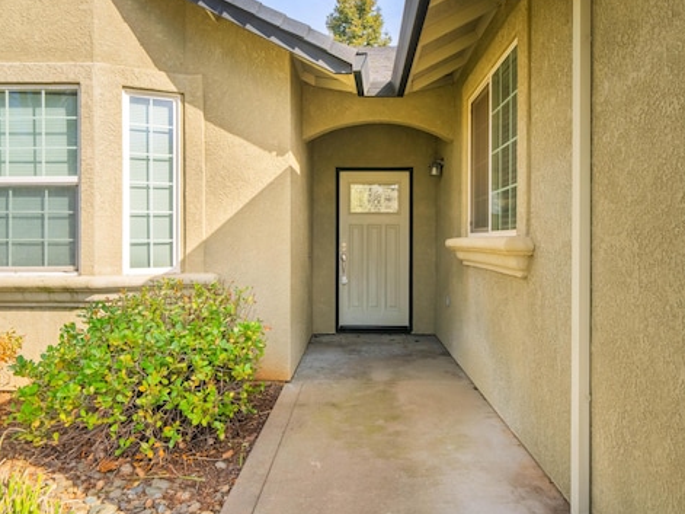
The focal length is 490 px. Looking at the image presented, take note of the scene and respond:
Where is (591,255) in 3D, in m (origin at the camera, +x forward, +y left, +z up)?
(2.54, -1.35, 0.01)

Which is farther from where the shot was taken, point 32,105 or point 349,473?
point 32,105

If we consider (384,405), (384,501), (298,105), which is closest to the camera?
(384,501)

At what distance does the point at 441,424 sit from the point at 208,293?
7.84ft

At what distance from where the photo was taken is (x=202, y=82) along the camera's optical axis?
5.18 m

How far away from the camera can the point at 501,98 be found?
14.4ft

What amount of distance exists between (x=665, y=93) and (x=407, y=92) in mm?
4527

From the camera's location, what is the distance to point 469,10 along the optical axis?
4314mm

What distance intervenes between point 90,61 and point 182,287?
236cm

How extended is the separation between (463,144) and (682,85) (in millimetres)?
4082

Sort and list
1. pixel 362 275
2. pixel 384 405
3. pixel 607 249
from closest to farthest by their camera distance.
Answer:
pixel 607 249, pixel 384 405, pixel 362 275

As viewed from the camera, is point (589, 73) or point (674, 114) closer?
point (674, 114)

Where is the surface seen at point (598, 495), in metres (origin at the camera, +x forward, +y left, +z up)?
(2.48, -1.34, -1.24)

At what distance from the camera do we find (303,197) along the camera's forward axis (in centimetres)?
654

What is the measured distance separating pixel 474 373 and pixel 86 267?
4.03 metres

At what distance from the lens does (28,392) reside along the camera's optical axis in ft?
11.9

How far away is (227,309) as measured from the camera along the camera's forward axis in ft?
14.6

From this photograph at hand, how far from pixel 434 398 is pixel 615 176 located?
3077 mm

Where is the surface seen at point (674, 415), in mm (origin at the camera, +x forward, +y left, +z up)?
(1850, -1313, -628)

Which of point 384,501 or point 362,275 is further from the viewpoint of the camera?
point 362,275

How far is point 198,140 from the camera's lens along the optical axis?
5.17 metres

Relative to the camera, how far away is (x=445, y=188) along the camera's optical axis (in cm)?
693

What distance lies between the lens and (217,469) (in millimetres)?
3480
